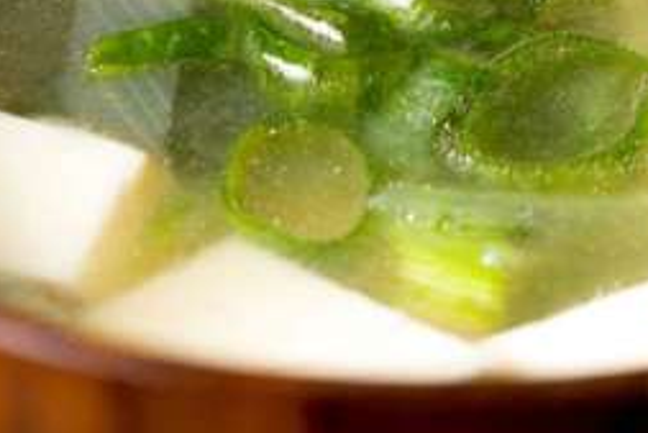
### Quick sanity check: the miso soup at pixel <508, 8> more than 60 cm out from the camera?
no

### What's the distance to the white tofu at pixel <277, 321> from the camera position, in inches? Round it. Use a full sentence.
From the viewpoint of this photo, the white tofu at pixel <277, 321> is 10 in away.

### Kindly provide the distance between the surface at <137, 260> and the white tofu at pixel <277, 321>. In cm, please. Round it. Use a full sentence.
The 3D distance between the surface at <137, 260> and the white tofu at pixel <277, 321> comes to 1 cm.

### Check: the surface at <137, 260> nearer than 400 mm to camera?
yes

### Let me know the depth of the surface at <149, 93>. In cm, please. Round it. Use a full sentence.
The camera is separated from the surface at <149, 93> by 28 cm.

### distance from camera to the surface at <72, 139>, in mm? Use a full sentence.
The surface at <72, 139> lies at roughly 272 mm from the camera.

